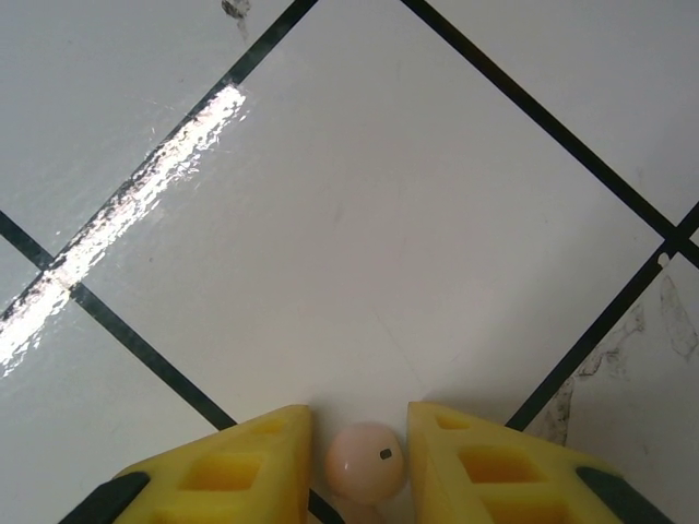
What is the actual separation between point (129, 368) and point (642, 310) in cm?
11.7

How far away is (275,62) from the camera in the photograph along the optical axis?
97 millimetres

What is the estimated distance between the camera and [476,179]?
9.8 cm

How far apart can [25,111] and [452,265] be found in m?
0.102

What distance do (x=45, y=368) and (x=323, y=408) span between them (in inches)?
2.45

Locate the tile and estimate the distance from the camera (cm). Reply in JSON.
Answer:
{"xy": [360, 218], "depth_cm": 9.7}

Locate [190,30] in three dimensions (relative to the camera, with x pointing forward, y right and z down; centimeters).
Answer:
(9.7, -3.6, -5.4)

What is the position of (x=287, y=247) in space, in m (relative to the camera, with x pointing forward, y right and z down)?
(0.096, -0.014, -0.004)

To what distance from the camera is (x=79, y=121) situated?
3.77 inches

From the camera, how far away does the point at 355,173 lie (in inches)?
3.82

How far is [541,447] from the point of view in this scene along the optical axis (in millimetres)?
68

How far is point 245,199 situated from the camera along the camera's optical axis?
9.6 cm

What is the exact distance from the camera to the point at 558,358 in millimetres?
97

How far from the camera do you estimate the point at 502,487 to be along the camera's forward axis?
0.190ft

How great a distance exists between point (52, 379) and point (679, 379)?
0.141m
